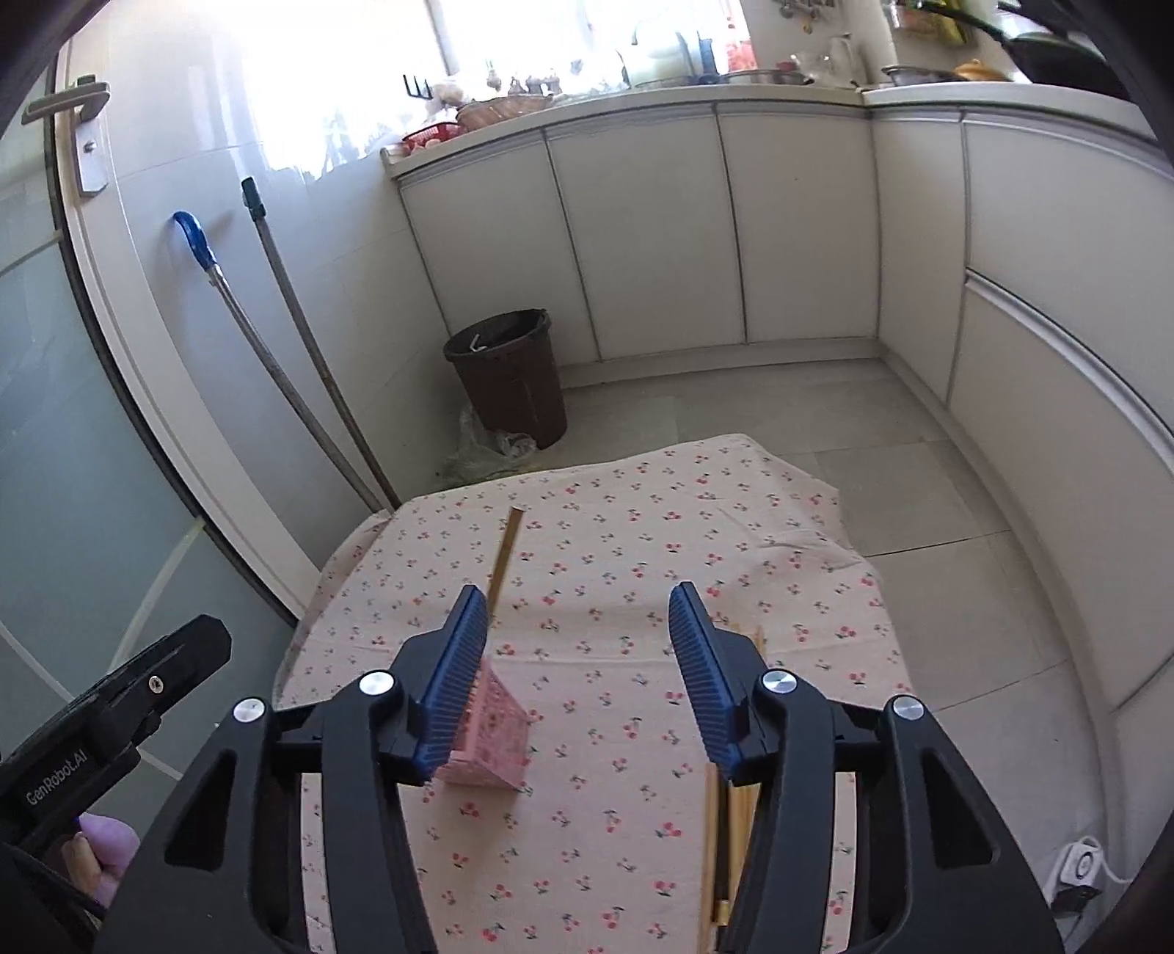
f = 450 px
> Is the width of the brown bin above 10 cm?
Yes.
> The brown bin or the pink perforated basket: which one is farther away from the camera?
The brown bin.
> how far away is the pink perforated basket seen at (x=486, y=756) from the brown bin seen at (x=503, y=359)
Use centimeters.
80.4 cm.
